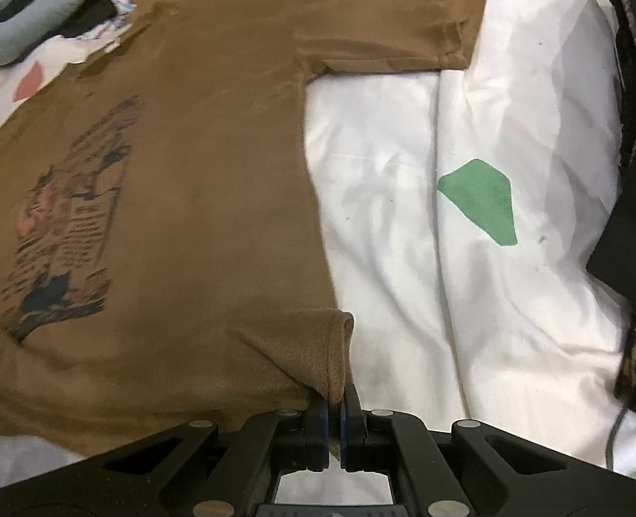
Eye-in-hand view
true distance the point at (13,308) to the point at (456,261) - 0.423 m
real distance the point at (226,155) to the point at (116,472) - 0.259 m
excess range of the point at (226,155) relative to the point at (116,472) - 0.230 m
proximity winner the point at (470,284) vs the point at (315,244) - the point at (470,284)
which nearer the point at (13,308) vs the point at (456,261) - the point at (456,261)
sensor-to-point at (407,87) distance - 0.265 m
